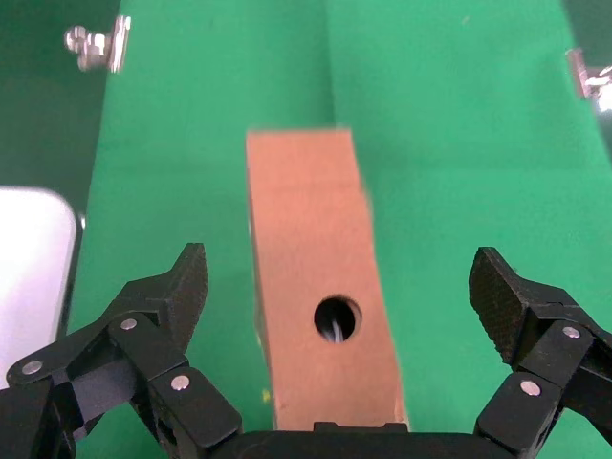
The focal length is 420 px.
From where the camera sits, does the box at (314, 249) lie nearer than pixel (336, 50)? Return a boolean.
True

